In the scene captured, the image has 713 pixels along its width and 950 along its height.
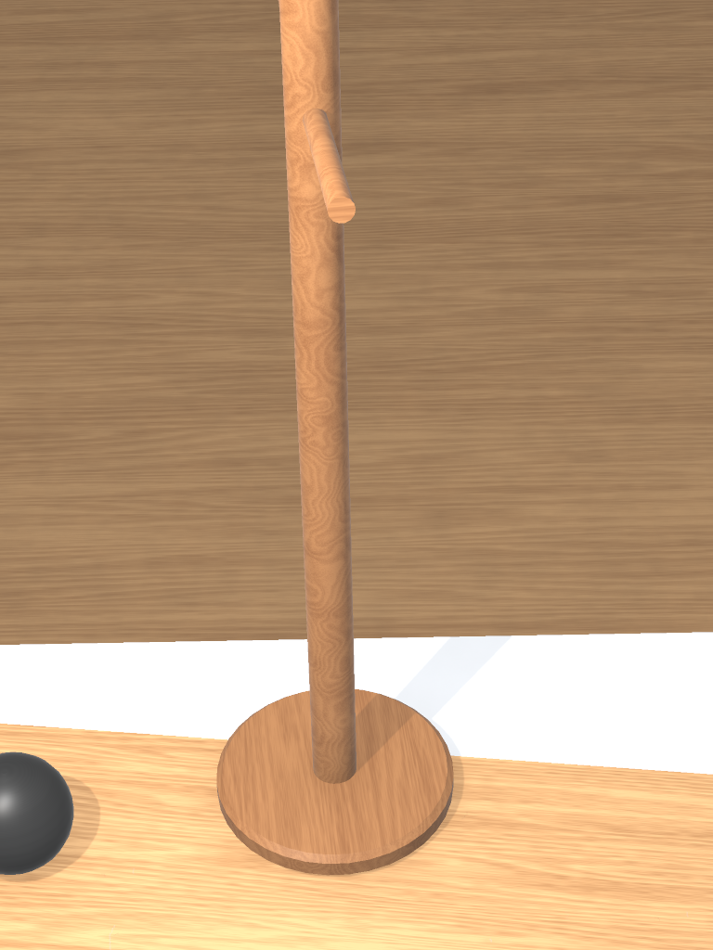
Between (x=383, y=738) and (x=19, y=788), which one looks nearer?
(x=19, y=788)

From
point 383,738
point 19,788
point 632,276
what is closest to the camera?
point 19,788

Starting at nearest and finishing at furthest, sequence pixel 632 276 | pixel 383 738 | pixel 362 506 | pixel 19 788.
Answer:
pixel 19 788 < pixel 383 738 < pixel 362 506 < pixel 632 276

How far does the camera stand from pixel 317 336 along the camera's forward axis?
2.520 ft

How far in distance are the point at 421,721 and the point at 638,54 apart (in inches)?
101.85

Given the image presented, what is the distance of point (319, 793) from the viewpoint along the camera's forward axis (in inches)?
36.42

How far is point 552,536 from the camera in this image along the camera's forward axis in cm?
234.0

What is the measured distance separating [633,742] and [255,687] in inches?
7.77

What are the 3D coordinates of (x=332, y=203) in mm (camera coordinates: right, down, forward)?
(-8, -88, 626)

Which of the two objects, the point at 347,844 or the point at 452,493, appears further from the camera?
the point at 452,493

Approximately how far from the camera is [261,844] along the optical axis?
2.966 feet

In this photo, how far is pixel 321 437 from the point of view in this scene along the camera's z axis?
0.799 meters

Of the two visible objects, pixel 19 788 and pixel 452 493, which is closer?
pixel 19 788

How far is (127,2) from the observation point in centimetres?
356.0

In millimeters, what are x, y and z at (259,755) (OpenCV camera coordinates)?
(-48, 138, 945)

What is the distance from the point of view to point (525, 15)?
11.447ft

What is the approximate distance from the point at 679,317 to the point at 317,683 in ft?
6.252

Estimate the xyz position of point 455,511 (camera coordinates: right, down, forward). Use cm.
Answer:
(12.2, 4.5, 238.0)

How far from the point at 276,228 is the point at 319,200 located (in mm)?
2207

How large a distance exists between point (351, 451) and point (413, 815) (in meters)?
1.578

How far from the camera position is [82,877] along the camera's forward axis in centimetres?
90.5

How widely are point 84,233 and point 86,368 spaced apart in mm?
360

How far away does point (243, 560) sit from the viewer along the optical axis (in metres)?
2.314
